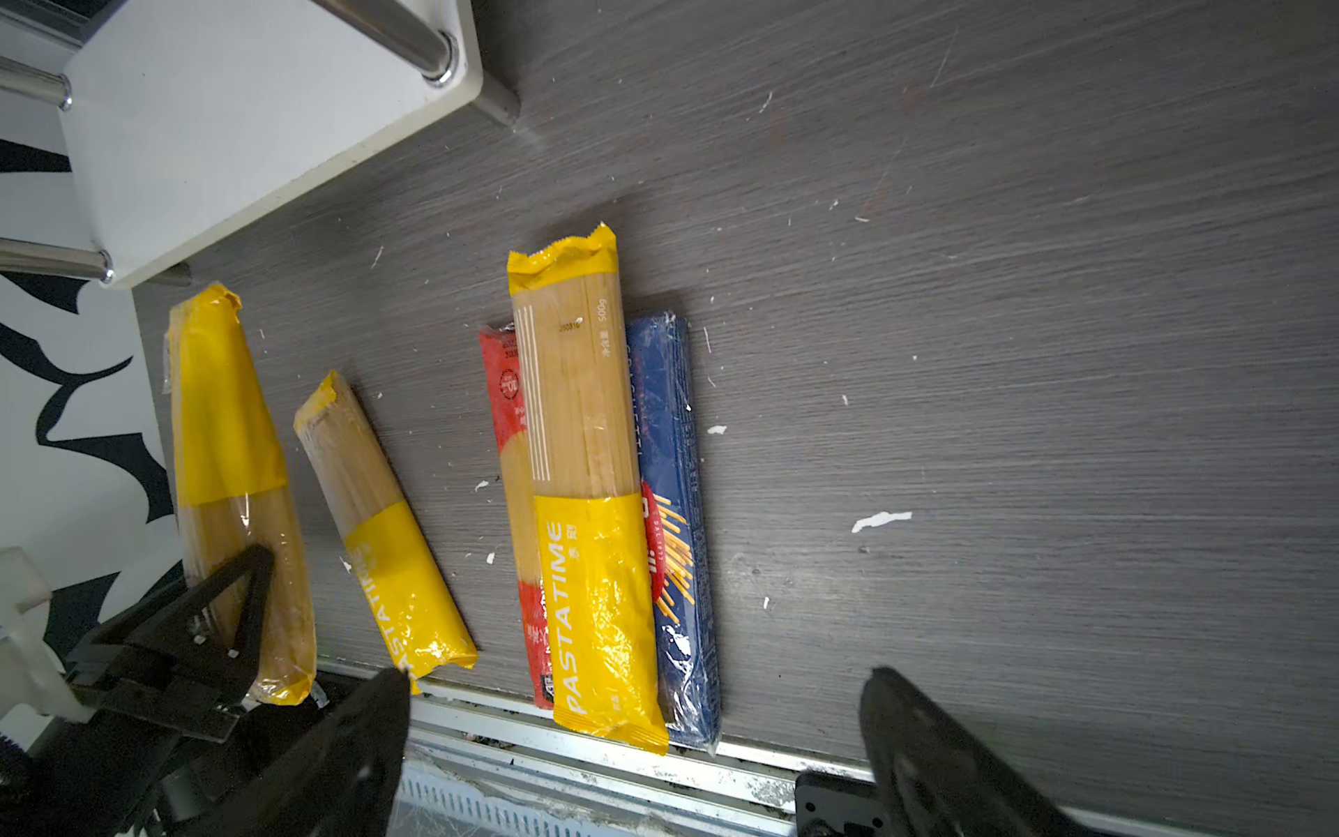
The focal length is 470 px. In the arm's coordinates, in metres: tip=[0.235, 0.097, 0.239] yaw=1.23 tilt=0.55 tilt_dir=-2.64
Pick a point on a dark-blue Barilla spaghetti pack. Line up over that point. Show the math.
Dark-blue Barilla spaghetti pack: pixel (657, 335)
Spot straight below the gripper: (801, 469)
Offset right in the image ≈ -0.088 m
Offset up in the image ≈ 0.080 m
Image right, in the arm's axes = (cos(yaw), sin(yaw)) = (cos(1.23), sin(1.23)) = (0.334, 0.942)
Image up, in the arm's axes = (-sin(yaw), cos(yaw)) = (-0.942, 0.334)
Move = offset right × image right + offset up × image up = -0.088 × (0.334, 0.942) + 0.080 × (-0.942, 0.334) = (-0.105, -0.056) m
Goal = tip + move = (0.235, 0.097) + (-0.105, -0.056) = (0.130, 0.041) m
Distance to move = √((-0.105)² + (-0.056)²) = 0.119 m
Lined up before moving (within 0.02 m)? 0.119 ≥ 0.02, so no
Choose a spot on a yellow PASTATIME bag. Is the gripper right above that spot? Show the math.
Yellow PASTATIME bag: pixel (420, 623)
Spot straight below the gripper: (801, 469)
Offset right in the image ≈ -0.319 m
Offset up in the image ≈ -0.154 m
Image right, in the arm's axes = (cos(yaw), sin(yaw)) = (cos(1.23), sin(1.23)) = (0.334, 0.942)
Image up, in the arm's axes = (-sin(yaw), cos(yaw)) = (-0.942, 0.334)
Move = offset right × image right + offset up × image up = -0.319 × (0.334, 0.942) + (-0.154) × (-0.942, 0.334) = (0.039, -0.352) m
Goal = tip + move = (0.235, 0.097) + (0.039, -0.352) = (0.274, -0.255) m
Distance to move = √(0.039² + (-0.352)²) = 0.354 m
Lined up (within 0.02 m)? 0.354 ≥ 0.02, so no
